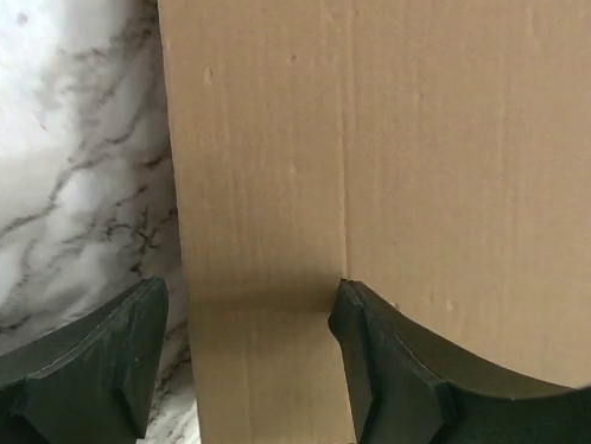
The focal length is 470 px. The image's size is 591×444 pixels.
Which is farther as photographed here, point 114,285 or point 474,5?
point 114,285

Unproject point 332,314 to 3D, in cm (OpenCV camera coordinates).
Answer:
(1.2, 3.0, 15.3)

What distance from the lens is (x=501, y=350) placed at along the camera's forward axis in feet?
0.514

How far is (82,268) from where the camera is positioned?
0.152 meters

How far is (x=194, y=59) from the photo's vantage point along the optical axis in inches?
5.47

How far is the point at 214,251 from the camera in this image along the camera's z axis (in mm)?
152

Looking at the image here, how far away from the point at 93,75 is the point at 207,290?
0.082m

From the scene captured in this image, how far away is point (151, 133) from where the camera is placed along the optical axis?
0.577 feet

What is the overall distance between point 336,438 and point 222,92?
126 millimetres

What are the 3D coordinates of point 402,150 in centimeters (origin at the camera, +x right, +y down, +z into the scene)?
(3.3, -2.2, 14.8)

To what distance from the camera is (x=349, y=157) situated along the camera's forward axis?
0.482 ft

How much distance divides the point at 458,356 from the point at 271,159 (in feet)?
0.277

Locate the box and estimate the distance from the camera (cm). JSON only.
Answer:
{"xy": [387, 120], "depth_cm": 14.6}

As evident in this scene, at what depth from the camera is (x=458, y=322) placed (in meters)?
0.154

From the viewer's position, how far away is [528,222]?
15.6 centimetres

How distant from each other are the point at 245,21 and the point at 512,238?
0.357ft

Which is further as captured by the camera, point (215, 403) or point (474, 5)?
point (215, 403)
